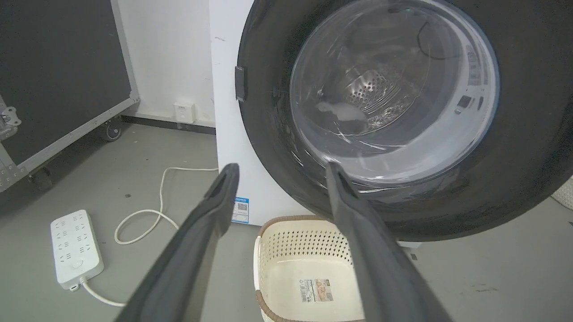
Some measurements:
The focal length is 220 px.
straight-line distance point (184, 196) to point (75, 232) (inches): 12.1
range to point (167, 172) (inches): 34.9
closer: point (445, 27) or point (177, 144): point (445, 27)
farther one between point (241, 73) and point (184, 196): point (184, 196)
depth to point (221, 44) (inches): 15.5
